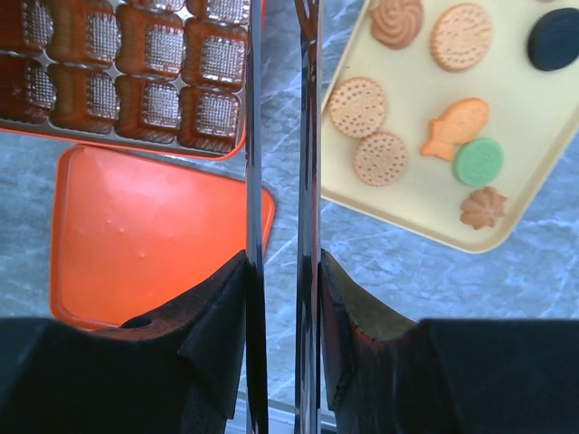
Operator: To decrease the gap between the fish and the orange-red lid by moving only the fish, do I sweep it right or left in the image?
A) right
B) left
Robot: B
Operator: In the image, which direction should the orange-red lid be nudged to increase its distance from the fish, right or left?
A) right
B) left
Robot: B
Operator: Working up from the photo's lower edge, would the fish be met sooner than the orange-red lid?
A) no
B) yes
Robot: A
